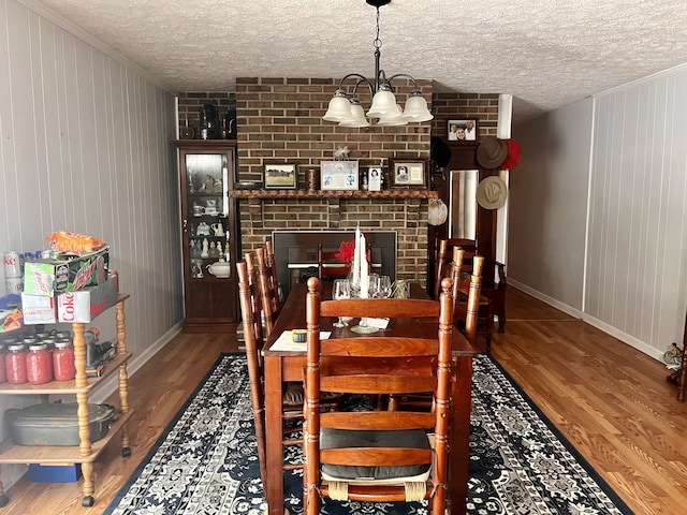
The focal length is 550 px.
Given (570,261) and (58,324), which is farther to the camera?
(570,261)

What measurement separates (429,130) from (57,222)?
126 inches

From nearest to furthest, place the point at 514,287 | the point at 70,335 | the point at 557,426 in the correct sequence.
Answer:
the point at 70,335
the point at 557,426
the point at 514,287

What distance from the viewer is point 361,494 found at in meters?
1.72

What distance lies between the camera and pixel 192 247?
5.37 m

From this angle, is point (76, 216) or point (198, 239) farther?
point (198, 239)

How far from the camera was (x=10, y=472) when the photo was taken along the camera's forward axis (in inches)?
99.0

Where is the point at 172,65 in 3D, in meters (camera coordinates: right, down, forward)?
(-1.32, -1.48, 4.21)

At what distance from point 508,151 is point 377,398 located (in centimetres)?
340

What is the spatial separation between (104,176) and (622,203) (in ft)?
14.5

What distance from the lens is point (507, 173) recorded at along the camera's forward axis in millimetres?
5922

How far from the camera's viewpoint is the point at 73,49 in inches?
128

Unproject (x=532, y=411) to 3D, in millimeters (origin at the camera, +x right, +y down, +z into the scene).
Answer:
(1163, 946, 3354)

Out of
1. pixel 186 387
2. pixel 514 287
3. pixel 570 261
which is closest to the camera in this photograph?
pixel 186 387

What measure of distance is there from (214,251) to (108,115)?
74.3 inches

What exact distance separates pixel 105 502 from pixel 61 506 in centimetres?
18

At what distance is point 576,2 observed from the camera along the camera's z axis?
9.13 ft

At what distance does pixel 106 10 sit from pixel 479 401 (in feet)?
10.4

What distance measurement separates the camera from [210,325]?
537cm

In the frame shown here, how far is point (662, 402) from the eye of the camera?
3506 millimetres

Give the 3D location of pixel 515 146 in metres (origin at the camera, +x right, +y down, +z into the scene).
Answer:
(1.76, -1.13, 5.57)

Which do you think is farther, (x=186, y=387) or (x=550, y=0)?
(x=186, y=387)

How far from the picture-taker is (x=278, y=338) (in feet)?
7.52
